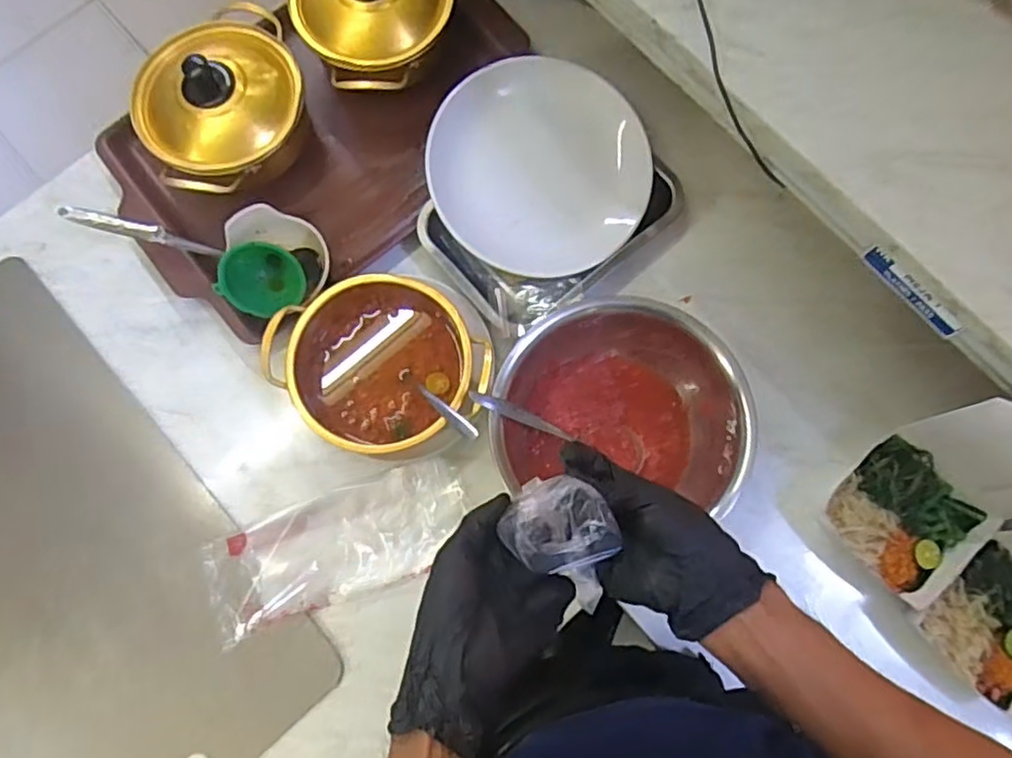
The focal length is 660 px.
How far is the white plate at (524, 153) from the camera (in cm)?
70.0
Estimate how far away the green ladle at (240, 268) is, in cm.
65.7
